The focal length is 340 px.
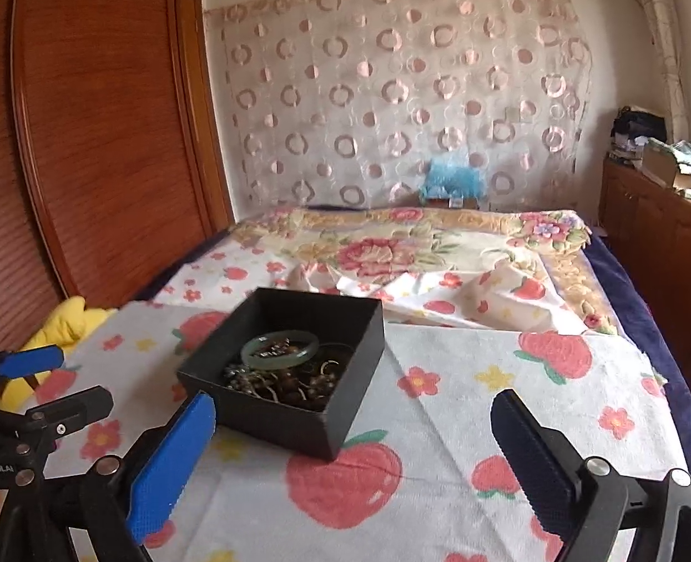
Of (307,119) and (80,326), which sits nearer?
(80,326)

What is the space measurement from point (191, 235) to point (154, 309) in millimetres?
932

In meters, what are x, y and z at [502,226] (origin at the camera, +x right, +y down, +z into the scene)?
(0.591, -0.213, 1.193)

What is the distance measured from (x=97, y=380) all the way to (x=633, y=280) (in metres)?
2.00

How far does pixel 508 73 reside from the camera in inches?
58.94

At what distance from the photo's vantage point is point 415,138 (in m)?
1.87

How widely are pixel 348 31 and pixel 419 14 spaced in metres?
0.42

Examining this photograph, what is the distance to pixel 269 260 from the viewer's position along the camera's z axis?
113.3cm

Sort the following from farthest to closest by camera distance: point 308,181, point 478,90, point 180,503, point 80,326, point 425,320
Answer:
point 308,181 > point 478,90 > point 425,320 > point 80,326 > point 180,503

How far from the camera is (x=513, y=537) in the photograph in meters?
0.14

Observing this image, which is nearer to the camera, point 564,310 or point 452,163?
point 564,310

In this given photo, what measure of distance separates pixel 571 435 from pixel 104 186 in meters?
1.19

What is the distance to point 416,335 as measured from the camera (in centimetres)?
32.4

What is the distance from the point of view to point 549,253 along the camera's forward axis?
1.01 meters

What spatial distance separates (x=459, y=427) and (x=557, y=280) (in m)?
0.85

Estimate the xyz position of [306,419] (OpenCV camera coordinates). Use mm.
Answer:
(-24, 83, 193)

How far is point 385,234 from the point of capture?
1.26 m

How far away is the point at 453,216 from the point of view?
1.29 meters

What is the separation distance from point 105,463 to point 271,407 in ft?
0.48

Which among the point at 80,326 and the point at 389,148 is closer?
the point at 80,326

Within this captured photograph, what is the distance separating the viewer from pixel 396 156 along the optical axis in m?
1.95

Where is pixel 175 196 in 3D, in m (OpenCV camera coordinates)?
(-0.648, -0.329, 1.167)

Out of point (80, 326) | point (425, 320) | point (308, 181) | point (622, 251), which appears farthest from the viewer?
point (308, 181)
